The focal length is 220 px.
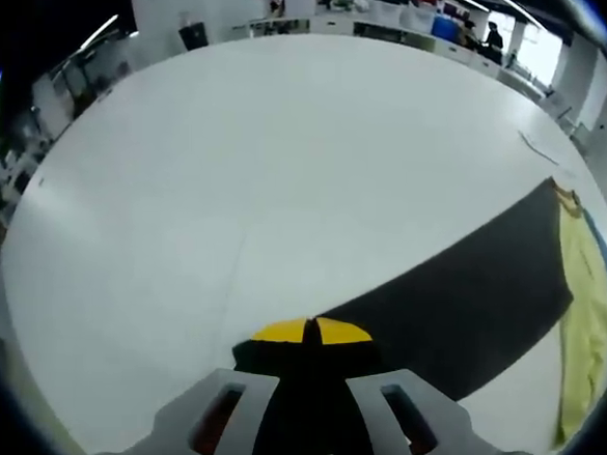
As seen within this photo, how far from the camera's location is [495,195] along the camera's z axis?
165 millimetres

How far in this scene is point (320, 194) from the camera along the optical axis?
0.553ft

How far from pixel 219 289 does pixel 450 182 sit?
0.710ft

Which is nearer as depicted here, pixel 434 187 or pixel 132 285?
pixel 132 285

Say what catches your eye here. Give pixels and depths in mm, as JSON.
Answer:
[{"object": "dark sleeve", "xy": [467, 303], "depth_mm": 113}]

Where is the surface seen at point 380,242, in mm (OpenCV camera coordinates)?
(53, 10, 145)

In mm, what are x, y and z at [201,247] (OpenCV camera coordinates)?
(-74, 14, 148)

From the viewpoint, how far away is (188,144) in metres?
0.22

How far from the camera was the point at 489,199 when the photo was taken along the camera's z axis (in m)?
0.16

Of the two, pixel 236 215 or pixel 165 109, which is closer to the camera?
pixel 236 215

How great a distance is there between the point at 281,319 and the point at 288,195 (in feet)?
0.30

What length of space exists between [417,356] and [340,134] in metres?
0.21

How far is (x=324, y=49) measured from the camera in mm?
432

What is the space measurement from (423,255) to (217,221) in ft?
0.51

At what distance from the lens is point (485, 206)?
15.8 centimetres

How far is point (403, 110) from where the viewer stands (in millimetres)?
243

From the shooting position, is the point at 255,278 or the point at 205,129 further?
the point at 205,129

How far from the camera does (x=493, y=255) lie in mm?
129
